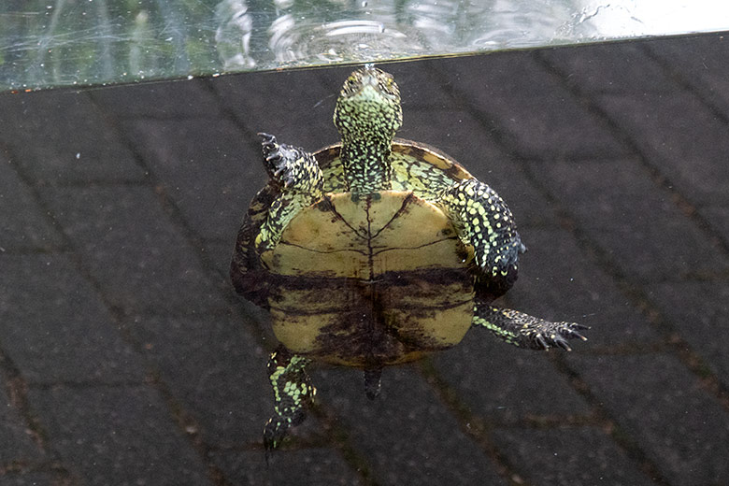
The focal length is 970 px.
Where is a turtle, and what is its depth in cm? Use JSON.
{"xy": [374, 252], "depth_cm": 42.8}
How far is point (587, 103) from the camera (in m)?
0.52
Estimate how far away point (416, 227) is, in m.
0.42
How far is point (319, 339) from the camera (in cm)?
45.3
